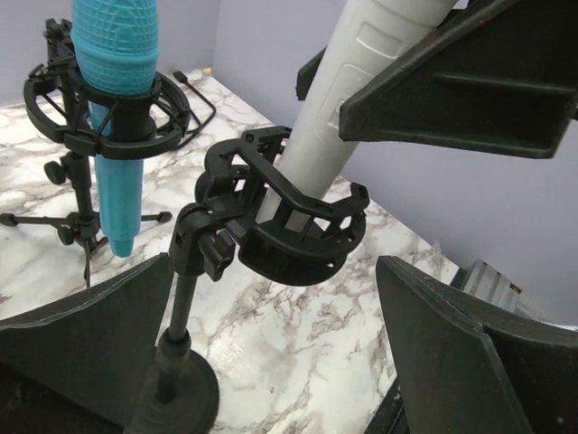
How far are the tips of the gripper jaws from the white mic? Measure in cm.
It's 9.8 cm.
